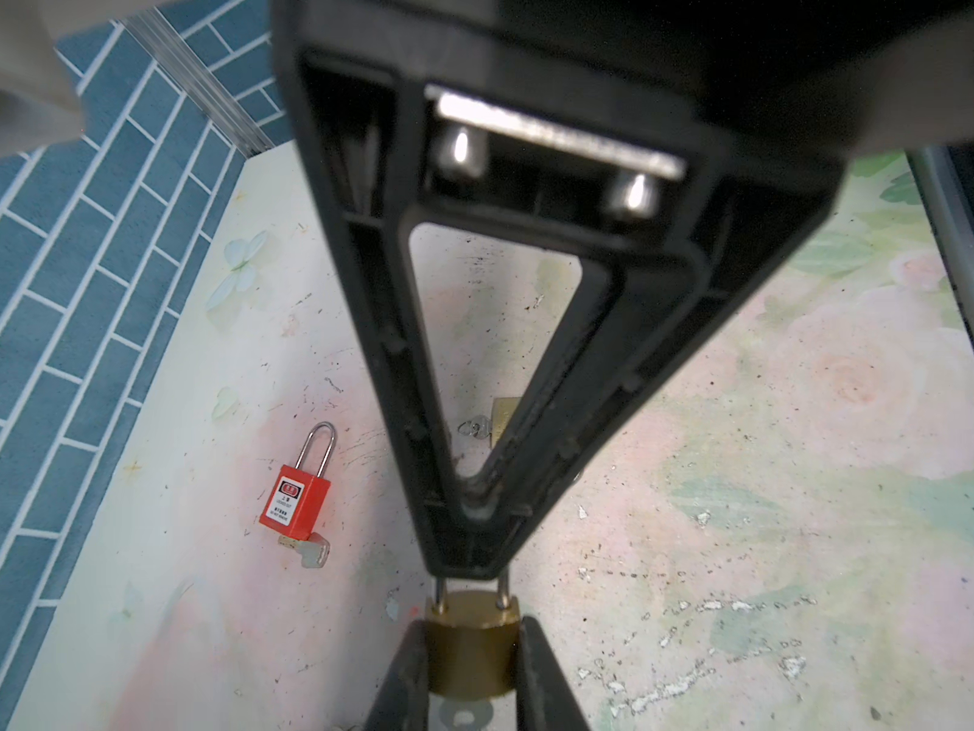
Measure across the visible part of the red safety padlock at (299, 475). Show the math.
Real span ≈ 4.1 cm
Endpoints: (282, 468), (328, 488)
Span in the image = √((328 − 282)² + (488 − 468)²) = 50 px
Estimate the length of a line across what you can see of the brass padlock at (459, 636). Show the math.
Real span ≈ 2.0 cm
Endpoints: (426, 639), (518, 633)
Span in the image = √((518 − 426)² + (639 − 633)²) = 92 px
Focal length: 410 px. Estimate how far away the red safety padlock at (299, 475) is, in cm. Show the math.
Distance from the camera = focal length × real span / span in the image = 410 × 4.1 / 50 = 33.6 cm
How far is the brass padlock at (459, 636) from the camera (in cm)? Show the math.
Distance from the camera = focal length × real span / span in the image = 410 × 2.0 / 92 = 8.9 cm
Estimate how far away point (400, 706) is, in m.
0.067
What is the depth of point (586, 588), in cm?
22.8
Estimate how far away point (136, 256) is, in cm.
52.3
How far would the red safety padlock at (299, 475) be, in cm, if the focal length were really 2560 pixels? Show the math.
Distance from the camera = focal length × real span / span in the image = 2560 × 4.1 / 50 = 209.9 cm
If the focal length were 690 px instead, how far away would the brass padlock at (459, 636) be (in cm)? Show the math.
Distance from the camera = focal length × real span / span in the image = 690 × 2.0 / 92 = 15.0 cm
